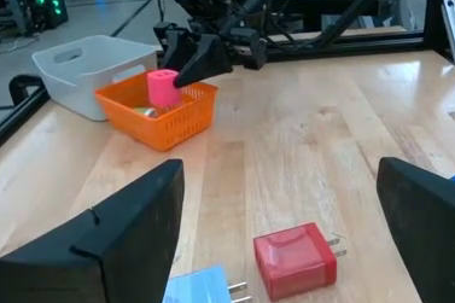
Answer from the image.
- the red charger block at (292, 251) depth estimate: 31 centimetres.
- TCP vertical move in camera frame for the red charger block at (292, 251): Down.
- the red charger block at (292, 251) sideways distance from gripper: 3 centimetres right.
